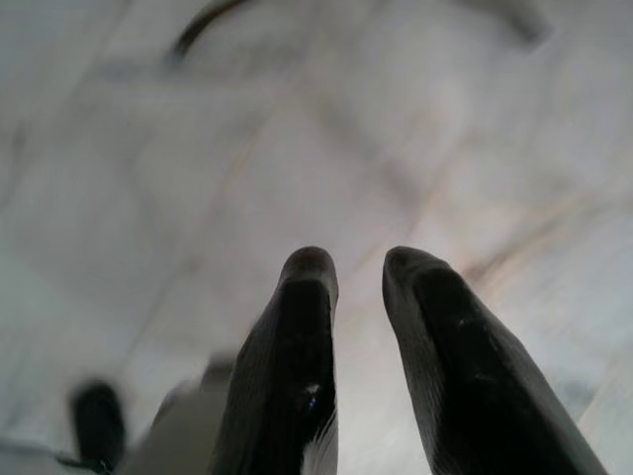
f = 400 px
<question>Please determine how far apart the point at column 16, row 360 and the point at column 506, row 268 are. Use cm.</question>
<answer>about 80.6 cm</answer>
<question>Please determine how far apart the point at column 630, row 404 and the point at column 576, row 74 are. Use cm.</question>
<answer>about 61.5 cm</answer>
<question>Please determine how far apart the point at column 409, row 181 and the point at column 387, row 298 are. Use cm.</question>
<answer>about 62.1 cm</answer>
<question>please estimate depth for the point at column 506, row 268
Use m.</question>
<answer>about 0.656 m</answer>
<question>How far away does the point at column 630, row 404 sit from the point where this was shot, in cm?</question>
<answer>about 63.3 cm</answer>
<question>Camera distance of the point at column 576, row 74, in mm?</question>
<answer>about 801 mm</answer>
